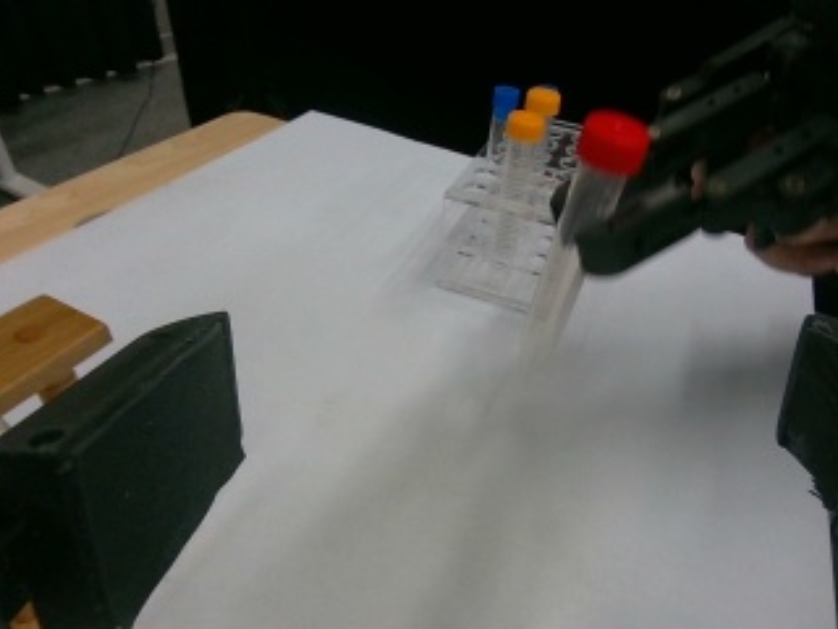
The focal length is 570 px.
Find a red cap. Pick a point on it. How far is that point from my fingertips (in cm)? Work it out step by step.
Where the fingertips would meet: at (504, 353), depth ≈ 11.4 cm
Red cap: at (616, 137), depth ≈ 17.2 cm
Forward = object depth − fingertip depth = 17.2 − 11.4 = 5.8 cm
Right of the fingertips ≈ 3.9 cm
Down from the fingertips ≈ -6.1 cm
Total distance = √(forward² + right² + down²) = √(5.8² + 3.9² + (-6.1)²) = 9.3 cm
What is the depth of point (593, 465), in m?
0.291
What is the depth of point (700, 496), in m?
0.283
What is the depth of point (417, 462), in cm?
28.2
